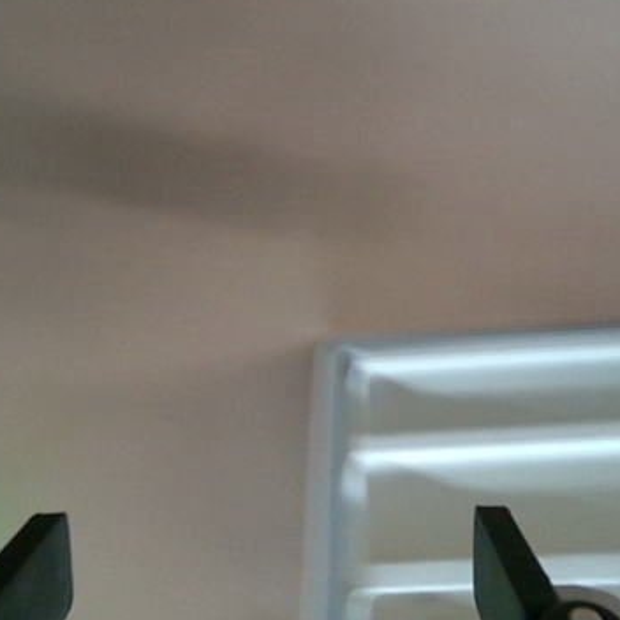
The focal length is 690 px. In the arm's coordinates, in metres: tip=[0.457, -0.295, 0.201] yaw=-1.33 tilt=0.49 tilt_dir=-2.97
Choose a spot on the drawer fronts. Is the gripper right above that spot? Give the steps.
Drawer fronts: at (596, 451)
Where the gripper would land: (309, 165)
Offset right in the image: about 0.132 m
Offset up in the image: about -0.100 m
Image right, in the arm's axes = (cos(yaw), sin(yaw)) = (cos(-1.33), sin(-1.33)) = (0.238, -0.971)
Image up, in the arm's axes = (-sin(yaw), cos(yaw)) = (0.971, 0.238)
Move = offset right * image right + offset up * image up = 0.132 * (0.238, -0.971) + (-0.100) * (0.971, 0.238) = (-0.066, -0.152) m
New position = tip + move = (0.457, -0.295) + (-0.066, -0.152) = (0.391, -0.447) m
Distance to move = sqrt((-0.066)^2 + (-0.152)^2) = 0.166 m
Lined up (within 0.02 m)? 0.166 >= 0.02, so no
